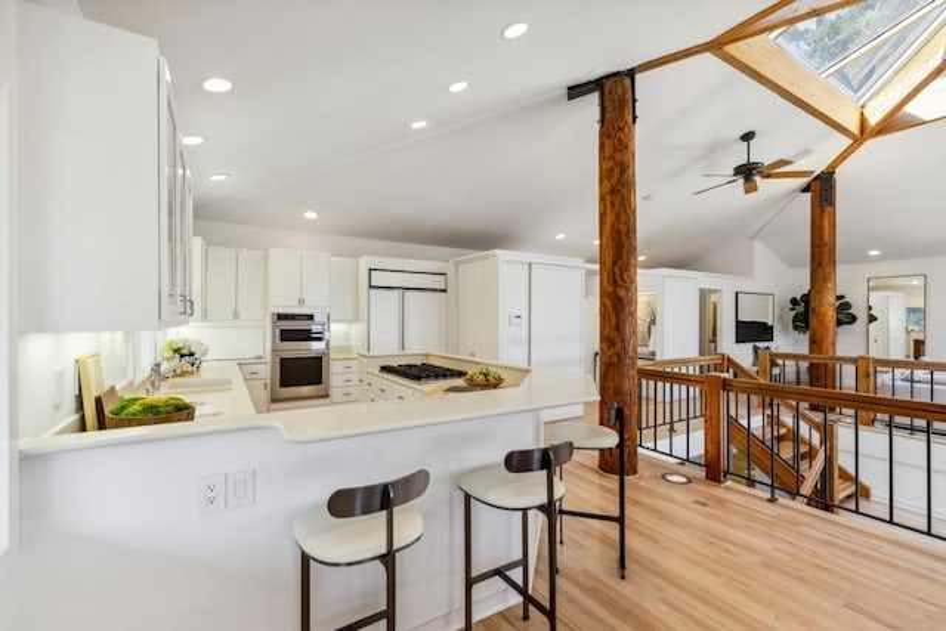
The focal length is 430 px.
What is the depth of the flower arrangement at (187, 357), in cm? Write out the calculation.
Endpoints: (160, 352), (208, 352)
Real size: about 37.3 cm
Apparent size = 208 - 160 = 48 px
Depth = focal length * real size / apparent size = 430 * 37.3 / 48 = 334.1 cm
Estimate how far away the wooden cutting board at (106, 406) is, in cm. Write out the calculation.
Endpoints: (107, 387), (113, 427)
Real size: about 17.2 cm
Apparent size = sqrt((113 - 107)^2 + (427 - 387)^2) = 40 px
Depth = focal length * real size / apparent size = 430 * 17.2 / 40 = 184.9 cm
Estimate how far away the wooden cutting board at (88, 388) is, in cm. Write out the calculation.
Endpoints: (89, 354), (96, 430)
Real size: about 31.0 cm
Apparent size = sqrt((96 - 89)^2 + (430 - 354)^2) = 76 px
Depth = focal length * real size / apparent size = 430 * 31.0 / 76 = 175.4 cm
